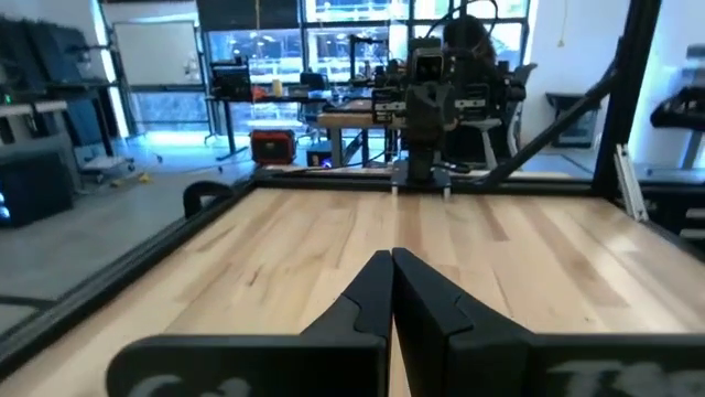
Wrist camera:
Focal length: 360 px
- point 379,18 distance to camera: 13.5 ft
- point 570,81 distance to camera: 12.2 ft
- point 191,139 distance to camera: 16.6 ft
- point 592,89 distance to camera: 2.1 ft
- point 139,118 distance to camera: 16.5 ft
